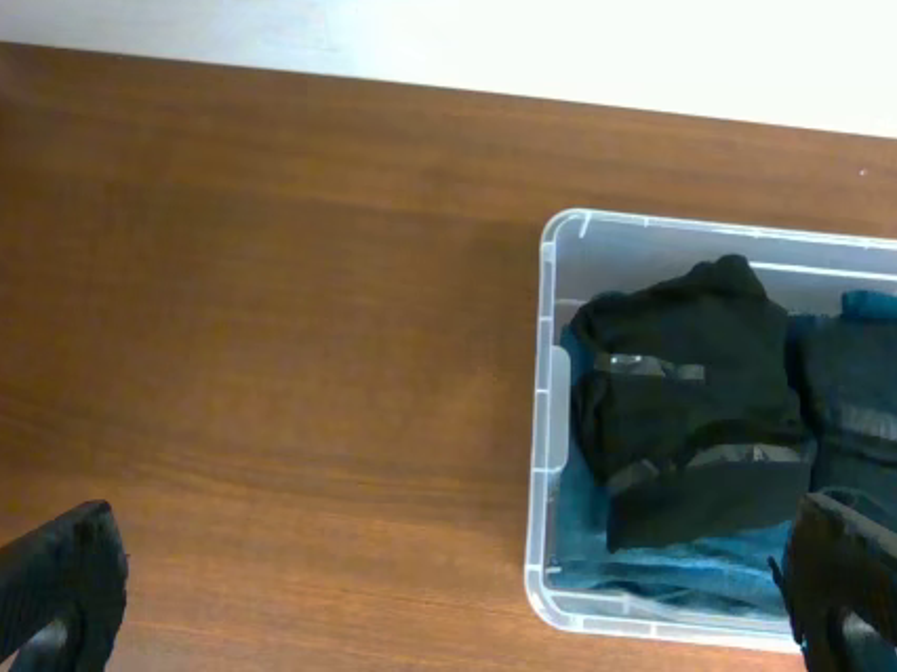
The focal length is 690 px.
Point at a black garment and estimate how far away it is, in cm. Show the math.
Location: (691, 430)
Edge pixels: (660, 285), (714, 534)
Size in the image = √((714 - 660)² + (534 - 285)²) = 255 px
Actual size ≈ 17.0 cm
Depth = focal length · actual size / size in the image = 690 · 17.0 / 255 = 46.0 cm
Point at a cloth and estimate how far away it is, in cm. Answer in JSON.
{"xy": [868, 306], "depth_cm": 51.3}
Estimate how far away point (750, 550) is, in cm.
43.5
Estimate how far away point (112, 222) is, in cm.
63.6
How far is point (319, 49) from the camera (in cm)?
68.0
